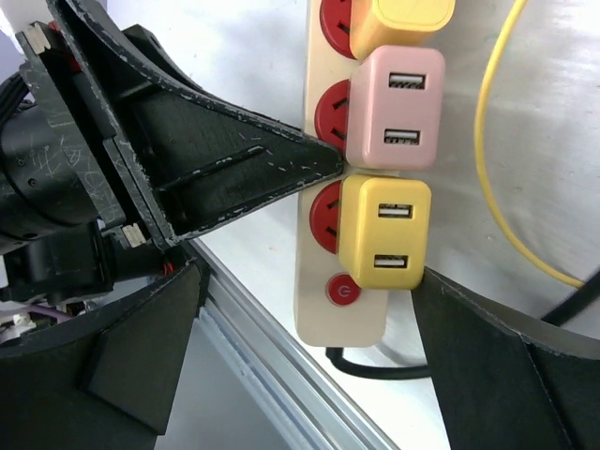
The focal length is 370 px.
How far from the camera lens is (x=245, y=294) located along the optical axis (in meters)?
0.332

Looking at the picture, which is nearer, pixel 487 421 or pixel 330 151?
pixel 487 421

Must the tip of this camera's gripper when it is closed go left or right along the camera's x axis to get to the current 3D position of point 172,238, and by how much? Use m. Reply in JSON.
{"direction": "left", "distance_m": 0.054}

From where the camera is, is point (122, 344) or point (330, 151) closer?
point (122, 344)

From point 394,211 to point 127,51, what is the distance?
113 millimetres

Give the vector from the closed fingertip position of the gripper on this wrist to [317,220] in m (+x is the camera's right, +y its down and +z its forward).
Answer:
(0.006, -0.022, 0.015)

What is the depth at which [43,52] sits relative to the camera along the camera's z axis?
0.434 feet

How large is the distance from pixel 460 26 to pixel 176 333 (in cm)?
17.7

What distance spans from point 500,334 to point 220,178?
12.0cm

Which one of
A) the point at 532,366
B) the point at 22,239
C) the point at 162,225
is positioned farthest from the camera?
the point at 22,239

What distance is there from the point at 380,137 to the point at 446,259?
3.66 inches

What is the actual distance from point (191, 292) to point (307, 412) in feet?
0.632

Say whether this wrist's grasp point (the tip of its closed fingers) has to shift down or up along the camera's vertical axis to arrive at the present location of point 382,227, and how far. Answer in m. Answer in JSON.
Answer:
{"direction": "up", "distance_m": 0.019}

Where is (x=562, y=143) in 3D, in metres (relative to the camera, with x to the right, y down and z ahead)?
(0.102, -0.035, 0.146)

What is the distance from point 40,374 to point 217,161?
107mm

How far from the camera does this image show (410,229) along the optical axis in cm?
12.8

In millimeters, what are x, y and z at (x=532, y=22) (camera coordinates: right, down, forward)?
(91, -84, 147)

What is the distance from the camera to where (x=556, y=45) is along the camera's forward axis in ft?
0.467

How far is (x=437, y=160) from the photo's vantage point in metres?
0.185

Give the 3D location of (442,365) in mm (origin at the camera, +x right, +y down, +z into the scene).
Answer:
(43, 43, 116)

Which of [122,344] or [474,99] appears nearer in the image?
[122,344]

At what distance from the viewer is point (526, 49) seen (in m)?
0.150

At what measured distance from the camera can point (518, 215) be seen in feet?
0.528

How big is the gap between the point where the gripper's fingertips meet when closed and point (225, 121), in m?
0.071

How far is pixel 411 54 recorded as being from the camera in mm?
117

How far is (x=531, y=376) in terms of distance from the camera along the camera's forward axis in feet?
0.230

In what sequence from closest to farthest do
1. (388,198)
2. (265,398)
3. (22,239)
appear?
(388,198)
(22,239)
(265,398)
